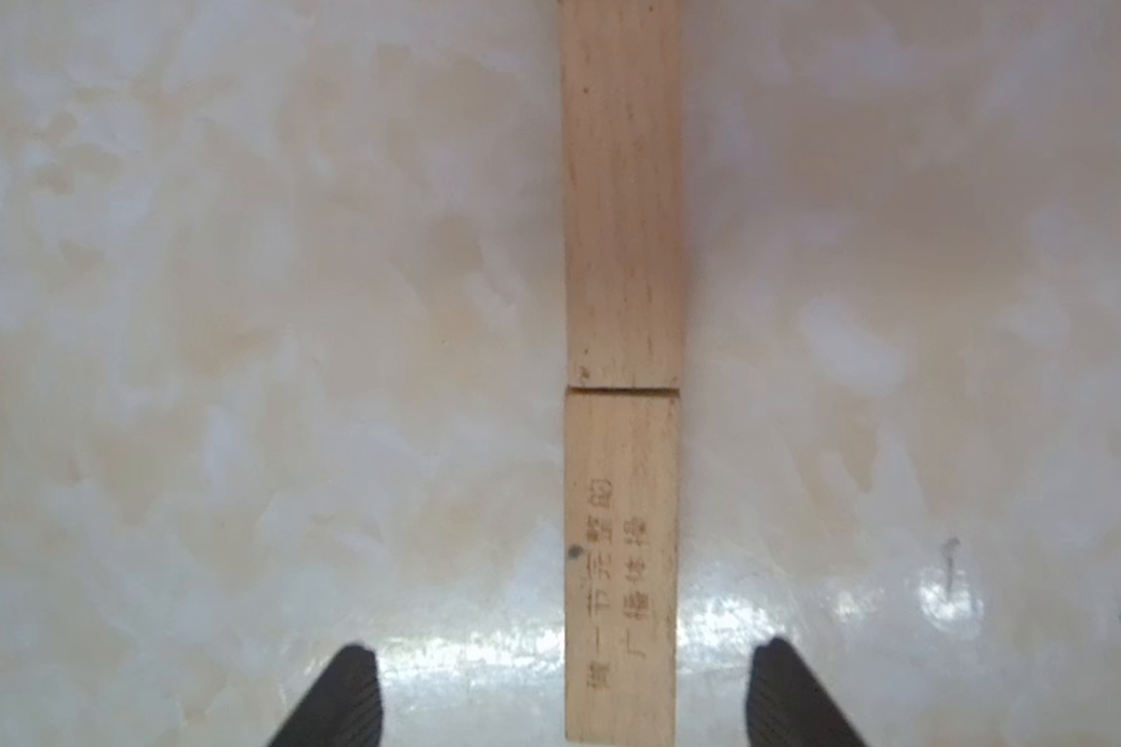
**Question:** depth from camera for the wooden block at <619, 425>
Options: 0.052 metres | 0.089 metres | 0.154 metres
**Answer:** 0.154 metres

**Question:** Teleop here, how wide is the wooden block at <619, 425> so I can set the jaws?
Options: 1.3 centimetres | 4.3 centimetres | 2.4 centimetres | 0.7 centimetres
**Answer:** 2.4 centimetres

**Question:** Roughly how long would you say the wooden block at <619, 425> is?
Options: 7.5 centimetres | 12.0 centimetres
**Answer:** 7.5 centimetres

